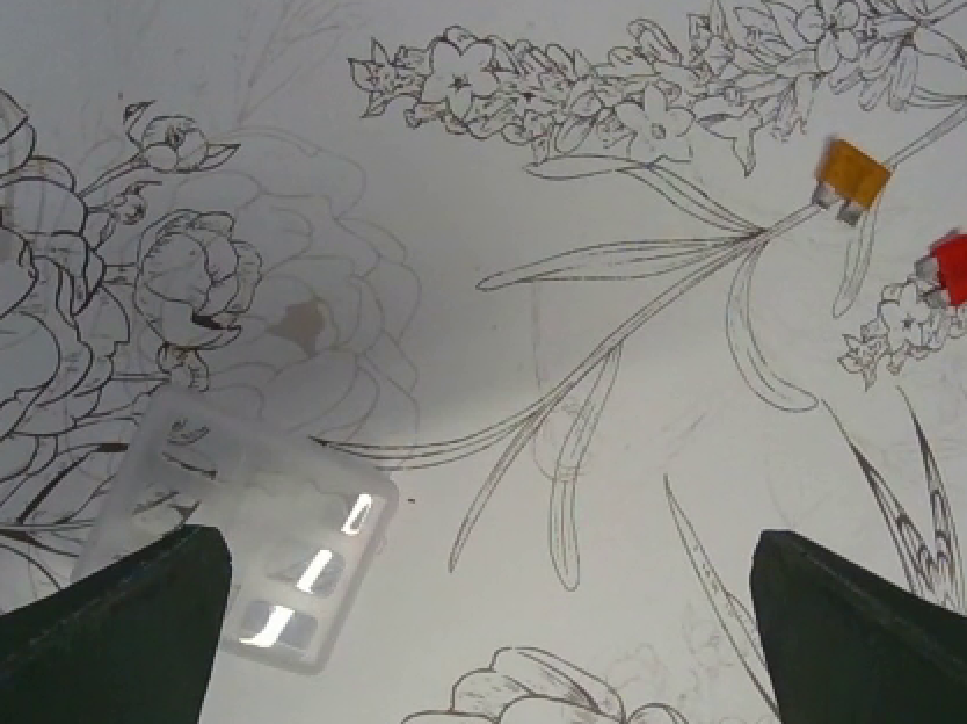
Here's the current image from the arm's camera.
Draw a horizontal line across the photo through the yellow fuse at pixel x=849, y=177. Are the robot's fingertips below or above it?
Below.
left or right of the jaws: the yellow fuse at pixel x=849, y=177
Right.
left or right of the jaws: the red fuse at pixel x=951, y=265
Right.
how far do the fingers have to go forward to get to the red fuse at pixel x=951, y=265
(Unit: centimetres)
12.7 centimetres.
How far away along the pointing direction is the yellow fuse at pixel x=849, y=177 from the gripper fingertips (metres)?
0.137 metres.
